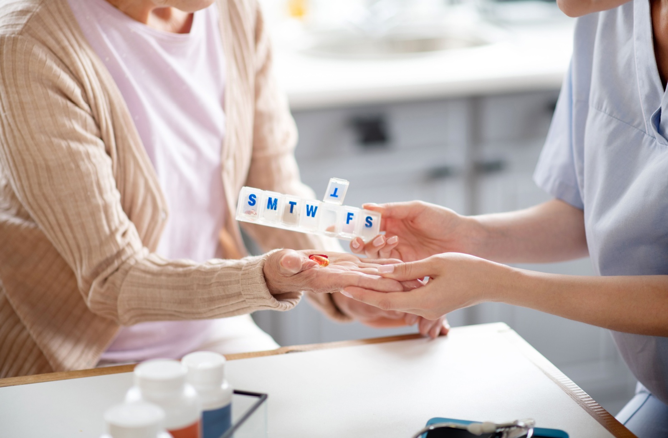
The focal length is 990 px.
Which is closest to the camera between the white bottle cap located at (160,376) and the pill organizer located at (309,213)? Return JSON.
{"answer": "white bottle cap"}

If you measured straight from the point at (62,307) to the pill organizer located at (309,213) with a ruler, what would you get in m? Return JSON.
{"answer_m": 0.326}

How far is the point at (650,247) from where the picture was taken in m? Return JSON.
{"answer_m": 1.068}

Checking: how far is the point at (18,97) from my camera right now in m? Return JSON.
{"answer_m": 1.093}

